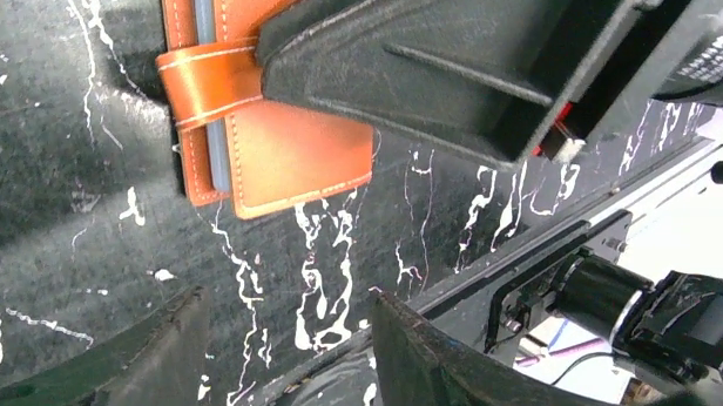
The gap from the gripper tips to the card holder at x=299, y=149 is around 0.062 m.
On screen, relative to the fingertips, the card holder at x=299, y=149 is higher.
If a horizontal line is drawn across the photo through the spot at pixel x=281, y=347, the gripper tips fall above it.
